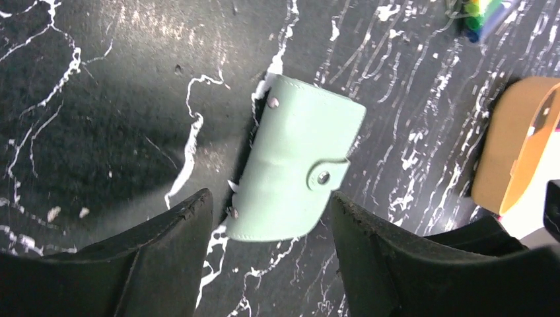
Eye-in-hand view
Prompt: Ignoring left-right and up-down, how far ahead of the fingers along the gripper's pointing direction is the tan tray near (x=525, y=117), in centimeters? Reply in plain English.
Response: Only counting the approach direction, the tan tray near (x=525, y=117) is forward of the fingertip plane by 16.3 centimeters.

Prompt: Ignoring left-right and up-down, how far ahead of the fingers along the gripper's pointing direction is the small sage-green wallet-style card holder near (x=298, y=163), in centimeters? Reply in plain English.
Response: Only counting the approach direction, the small sage-green wallet-style card holder near (x=298, y=163) is forward of the fingertip plane by 3.2 centimeters.

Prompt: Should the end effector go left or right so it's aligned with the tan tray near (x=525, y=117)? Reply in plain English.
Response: With respect to the fingers, the tan tray near (x=525, y=117) is located on the right.

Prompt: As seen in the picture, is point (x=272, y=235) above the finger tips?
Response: No.

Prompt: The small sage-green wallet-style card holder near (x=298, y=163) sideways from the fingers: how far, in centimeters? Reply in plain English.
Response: Measured left/right from the fingertips, the small sage-green wallet-style card holder near (x=298, y=163) sits 1.7 centimeters to the right.

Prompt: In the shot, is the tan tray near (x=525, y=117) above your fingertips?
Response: Yes.

